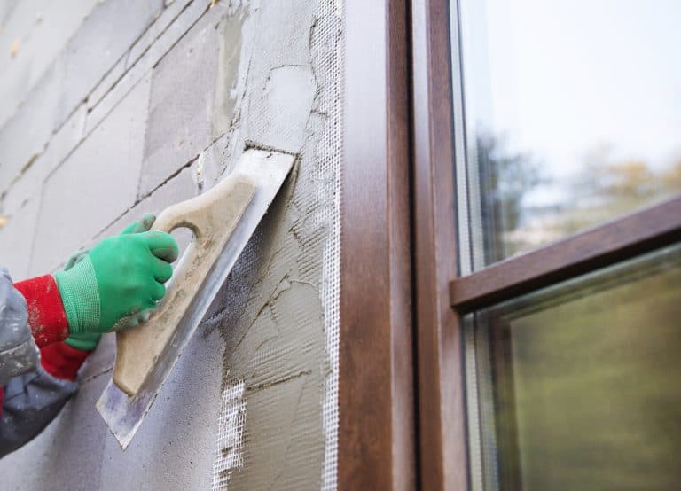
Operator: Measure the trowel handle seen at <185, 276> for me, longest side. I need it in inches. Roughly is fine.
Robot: roughly 8 in
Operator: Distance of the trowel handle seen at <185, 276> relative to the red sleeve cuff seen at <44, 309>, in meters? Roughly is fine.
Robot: roughly 0.13 m
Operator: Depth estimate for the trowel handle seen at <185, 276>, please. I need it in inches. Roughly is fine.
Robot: roughly 38 in
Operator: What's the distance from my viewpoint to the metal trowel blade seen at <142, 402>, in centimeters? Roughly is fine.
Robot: roughly 96 cm
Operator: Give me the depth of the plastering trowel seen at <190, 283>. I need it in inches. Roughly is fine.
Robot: roughly 38 in
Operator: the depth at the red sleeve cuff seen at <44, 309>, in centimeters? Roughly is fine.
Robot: roughly 101 cm
